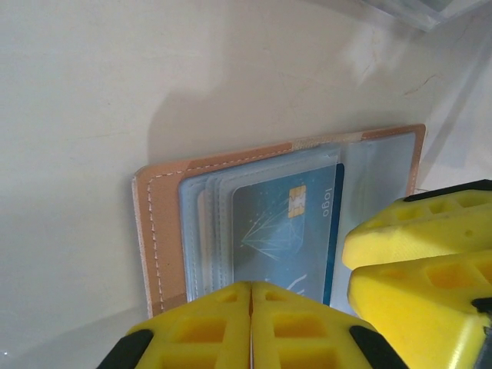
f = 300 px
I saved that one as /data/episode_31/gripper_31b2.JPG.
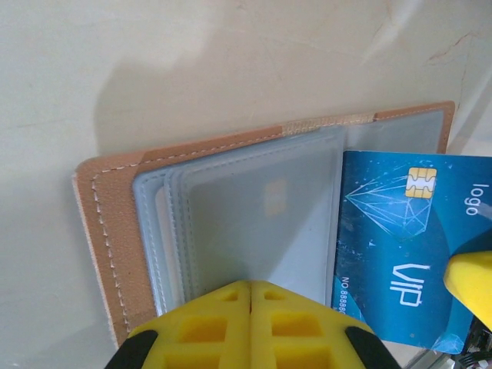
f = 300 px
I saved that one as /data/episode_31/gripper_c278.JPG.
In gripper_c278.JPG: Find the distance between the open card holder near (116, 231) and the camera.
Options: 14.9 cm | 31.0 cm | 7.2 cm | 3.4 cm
7.2 cm
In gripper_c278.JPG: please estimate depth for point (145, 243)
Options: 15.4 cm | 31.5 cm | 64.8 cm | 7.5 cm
7.5 cm
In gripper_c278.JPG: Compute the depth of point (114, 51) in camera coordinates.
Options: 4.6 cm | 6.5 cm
6.5 cm
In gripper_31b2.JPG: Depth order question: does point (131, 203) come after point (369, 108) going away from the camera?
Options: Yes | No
No
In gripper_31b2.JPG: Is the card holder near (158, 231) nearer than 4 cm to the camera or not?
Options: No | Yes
No
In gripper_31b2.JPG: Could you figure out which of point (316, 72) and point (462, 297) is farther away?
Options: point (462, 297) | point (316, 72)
point (316, 72)
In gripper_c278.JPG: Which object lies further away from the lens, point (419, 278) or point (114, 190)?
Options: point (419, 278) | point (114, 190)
point (419, 278)
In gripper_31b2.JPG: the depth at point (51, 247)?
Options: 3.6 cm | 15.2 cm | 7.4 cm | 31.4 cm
7.4 cm
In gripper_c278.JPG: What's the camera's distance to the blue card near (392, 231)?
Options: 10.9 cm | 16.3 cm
10.9 cm
